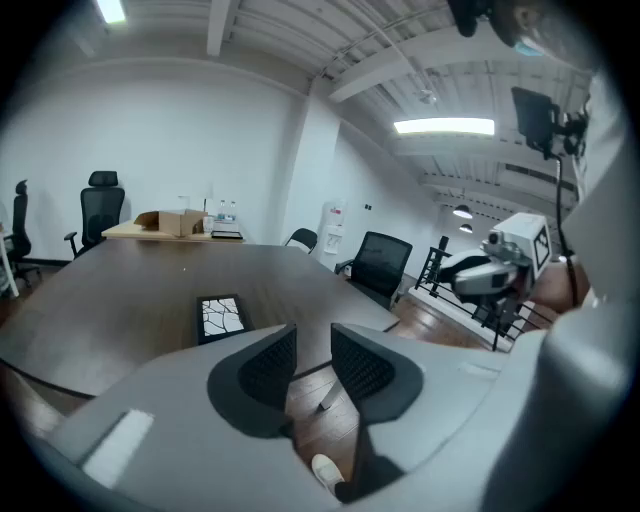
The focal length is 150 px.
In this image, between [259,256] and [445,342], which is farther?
[445,342]

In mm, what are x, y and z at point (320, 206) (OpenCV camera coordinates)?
(17, -641, 2000)

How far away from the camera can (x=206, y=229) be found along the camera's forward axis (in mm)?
796

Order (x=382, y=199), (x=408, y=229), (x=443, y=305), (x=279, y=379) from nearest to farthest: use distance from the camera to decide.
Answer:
(x=279, y=379) < (x=443, y=305) < (x=382, y=199) < (x=408, y=229)

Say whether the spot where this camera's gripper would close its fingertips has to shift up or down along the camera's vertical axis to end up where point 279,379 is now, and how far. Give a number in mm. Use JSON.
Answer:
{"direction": "down", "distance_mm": 33}

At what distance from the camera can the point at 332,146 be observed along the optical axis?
174.2cm

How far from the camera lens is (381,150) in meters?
2.441

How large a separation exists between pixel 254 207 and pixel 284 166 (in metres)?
0.622

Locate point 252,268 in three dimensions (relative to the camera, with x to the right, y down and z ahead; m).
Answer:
(-0.255, 0.057, 0.549)

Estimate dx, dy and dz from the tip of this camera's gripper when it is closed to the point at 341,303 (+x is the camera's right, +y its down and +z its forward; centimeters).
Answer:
(6.3, 10.6, 35.5)

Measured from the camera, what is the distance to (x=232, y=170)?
1.364 meters

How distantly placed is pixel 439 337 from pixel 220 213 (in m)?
2.888

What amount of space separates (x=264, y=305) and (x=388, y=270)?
1.124 metres

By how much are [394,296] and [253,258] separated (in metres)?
0.981

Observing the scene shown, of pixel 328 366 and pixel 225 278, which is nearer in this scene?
pixel 328 366

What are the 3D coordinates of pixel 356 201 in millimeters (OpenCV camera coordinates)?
(667, -935, 2587)

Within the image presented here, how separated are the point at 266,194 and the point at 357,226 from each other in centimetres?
177.9

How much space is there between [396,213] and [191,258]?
154.20 inches

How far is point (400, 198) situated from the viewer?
331.1 cm

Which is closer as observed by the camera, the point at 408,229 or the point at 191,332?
the point at 191,332

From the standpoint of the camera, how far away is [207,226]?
795mm

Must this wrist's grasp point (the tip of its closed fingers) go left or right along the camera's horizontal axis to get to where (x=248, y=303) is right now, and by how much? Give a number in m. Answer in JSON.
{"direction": "left", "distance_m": 0.188}

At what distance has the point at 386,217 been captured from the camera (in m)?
3.246

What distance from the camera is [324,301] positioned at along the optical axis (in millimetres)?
456

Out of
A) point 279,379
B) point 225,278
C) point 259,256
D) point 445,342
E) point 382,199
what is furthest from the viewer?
point 382,199

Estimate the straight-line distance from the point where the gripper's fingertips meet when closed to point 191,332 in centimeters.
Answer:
28.6

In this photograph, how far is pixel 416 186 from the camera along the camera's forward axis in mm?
3561
